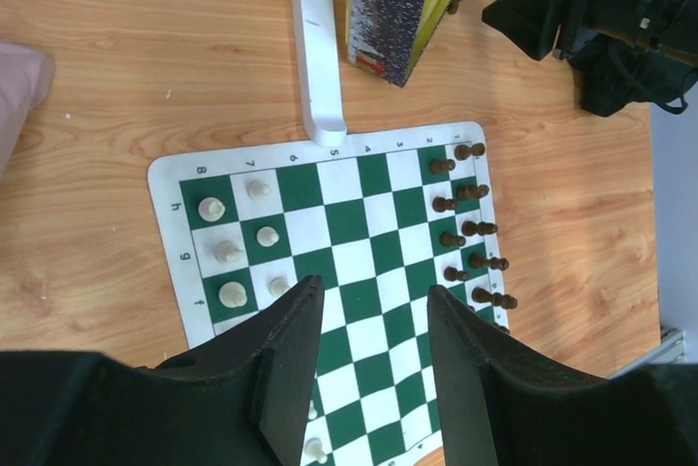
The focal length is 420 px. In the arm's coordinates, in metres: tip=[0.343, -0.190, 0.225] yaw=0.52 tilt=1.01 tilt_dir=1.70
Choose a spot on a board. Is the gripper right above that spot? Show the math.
Board: at (352, 217)
Where the gripper would land: (237, 263)
Gap right in the picture ≈ 0.100 m
Gap up in the picture ≈ 0.042 m
Picture right, in the arm's axes = (cos(yaw), sin(yaw)) = (cos(0.52), sin(0.52)) = (0.868, 0.497)
Picture up, in the arm's axes = (-sin(yaw), cos(yaw)) = (-0.497, 0.868)
Move = gap right · picture right + gap up · picture up = 0.100 · (0.868, 0.497) + 0.042 · (-0.497, 0.868) = (0.066, 0.086) m
New position = tip + move = (0.343, -0.190) + (0.066, 0.086) = (0.409, -0.104) m
Distance to move = √(0.066² + 0.086²) = 0.108 m
Lined up (within 0.02 m)? 0.108 ≥ 0.02, so no
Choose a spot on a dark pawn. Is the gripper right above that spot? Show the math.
Dark pawn: at (472, 228)
Where the gripper would land: (237, 263)
Gap right in the picture ≈ 0.239 m
Gap up in the picture ≈ 0.037 m
Picture right, in the arm's axes = (cos(yaw), sin(yaw)) = (cos(0.52), sin(0.52)) = (0.868, 0.497)
Picture up, in the arm's axes = (-sin(yaw), cos(yaw)) = (-0.497, 0.868)
Move = gap right · picture right + gap up · picture up = 0.239 · (0.868, 0.497) + 0.037 · (-0.497, 0.868) = (0.189, 0.151) m
New position = tip + move = (0.343, -0.190) + (0.189, 0.151) = (0.532, -0.039) m
Distance to move = √(0.189² + 0.151²) = 0.242 m
Lined up (within 0.02 m)? 0.242 ≥ 0.02, so no
